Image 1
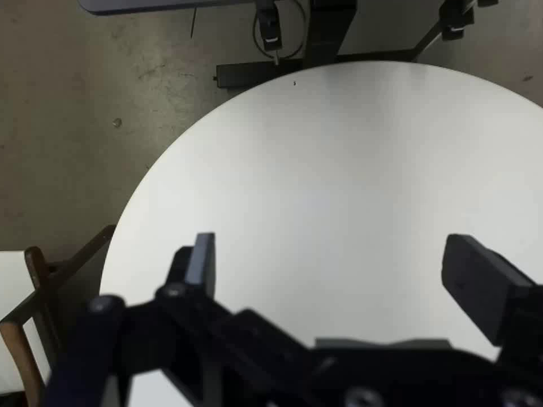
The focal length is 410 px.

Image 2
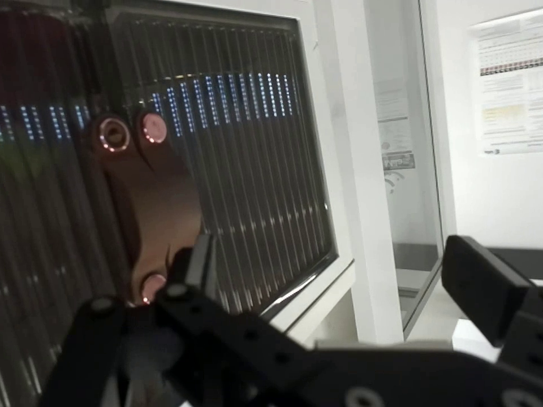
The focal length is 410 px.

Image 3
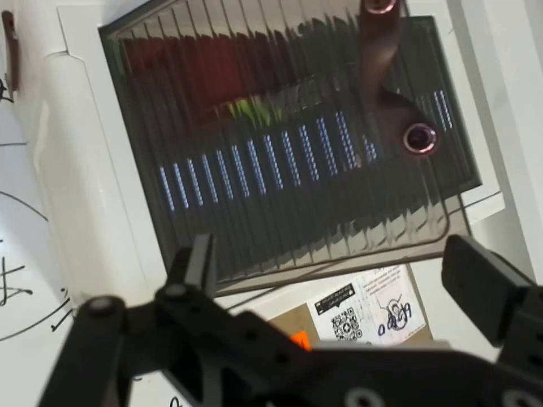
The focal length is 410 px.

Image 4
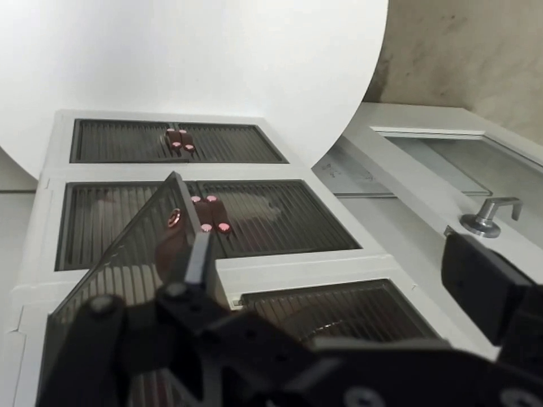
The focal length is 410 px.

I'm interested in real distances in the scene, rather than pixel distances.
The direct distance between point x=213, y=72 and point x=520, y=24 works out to 1.79 m.
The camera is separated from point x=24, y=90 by 0.82 m.
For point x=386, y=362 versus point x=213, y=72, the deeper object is point x=213, y=72.
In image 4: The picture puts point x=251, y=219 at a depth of 0.62 m.
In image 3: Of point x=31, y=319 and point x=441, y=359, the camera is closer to point x=441, y=359.
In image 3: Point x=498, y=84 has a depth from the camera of 0.91 m.
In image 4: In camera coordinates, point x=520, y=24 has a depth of 2.02 m.
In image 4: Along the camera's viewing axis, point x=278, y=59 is 0.94 m out.
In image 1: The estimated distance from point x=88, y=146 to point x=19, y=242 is 0.44 m.
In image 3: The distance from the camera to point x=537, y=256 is 0.92 m.
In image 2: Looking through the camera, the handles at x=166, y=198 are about 0.21 m away.
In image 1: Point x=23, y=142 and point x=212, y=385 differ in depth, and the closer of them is point x=212, y=385.
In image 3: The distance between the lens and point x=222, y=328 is 0.09 m.
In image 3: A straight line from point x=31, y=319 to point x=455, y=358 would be 0.38 m long.
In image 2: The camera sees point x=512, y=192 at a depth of 3.01 m.
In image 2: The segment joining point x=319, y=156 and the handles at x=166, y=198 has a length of 0.18 m.
